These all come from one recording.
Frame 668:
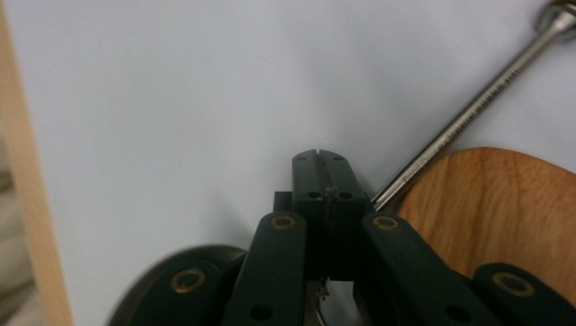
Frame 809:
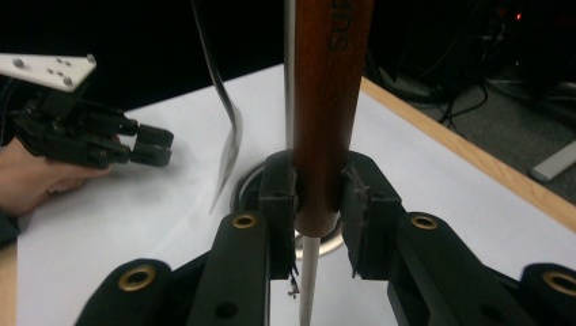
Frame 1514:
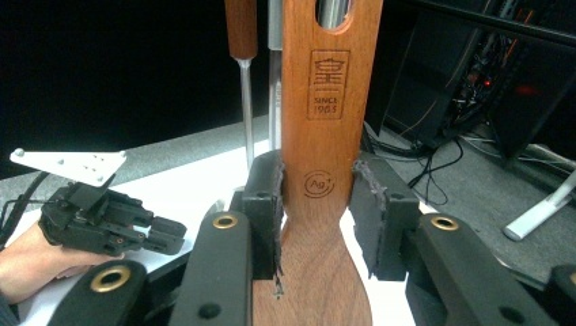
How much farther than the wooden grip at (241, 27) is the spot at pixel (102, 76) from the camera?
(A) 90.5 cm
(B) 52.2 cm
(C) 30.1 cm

(A)

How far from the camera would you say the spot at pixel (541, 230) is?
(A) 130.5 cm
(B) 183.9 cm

(A)

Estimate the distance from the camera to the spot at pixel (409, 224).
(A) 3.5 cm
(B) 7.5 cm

(B)

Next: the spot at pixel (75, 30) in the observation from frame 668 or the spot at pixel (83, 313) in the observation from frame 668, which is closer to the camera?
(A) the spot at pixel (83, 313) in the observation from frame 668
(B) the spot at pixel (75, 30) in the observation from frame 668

(A)

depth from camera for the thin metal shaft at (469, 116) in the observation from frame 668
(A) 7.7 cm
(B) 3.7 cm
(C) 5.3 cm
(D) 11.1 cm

(D)

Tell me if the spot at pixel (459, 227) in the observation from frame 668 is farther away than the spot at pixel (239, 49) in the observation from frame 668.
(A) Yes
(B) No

(B)

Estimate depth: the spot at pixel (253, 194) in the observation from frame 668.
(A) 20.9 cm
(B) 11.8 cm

(B)

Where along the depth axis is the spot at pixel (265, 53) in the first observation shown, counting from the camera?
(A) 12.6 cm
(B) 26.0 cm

(A)

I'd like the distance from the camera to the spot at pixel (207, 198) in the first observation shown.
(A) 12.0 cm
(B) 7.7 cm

(A)

